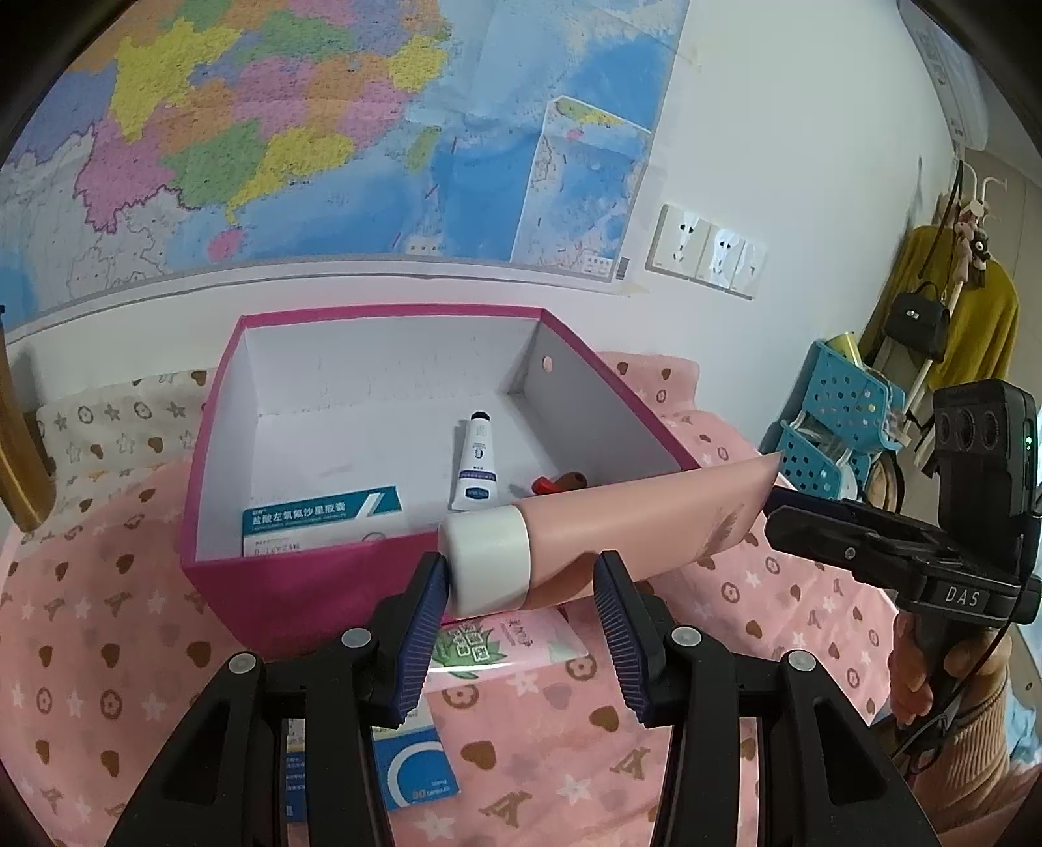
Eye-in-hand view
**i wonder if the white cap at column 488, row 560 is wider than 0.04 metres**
No.

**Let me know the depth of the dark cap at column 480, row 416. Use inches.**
14.2 inches.

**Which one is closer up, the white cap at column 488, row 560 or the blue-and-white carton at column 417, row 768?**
The white cap.

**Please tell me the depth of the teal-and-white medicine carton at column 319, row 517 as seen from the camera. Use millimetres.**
245 millimetres.

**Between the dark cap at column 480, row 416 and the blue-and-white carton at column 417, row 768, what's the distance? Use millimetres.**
286 millimetres.

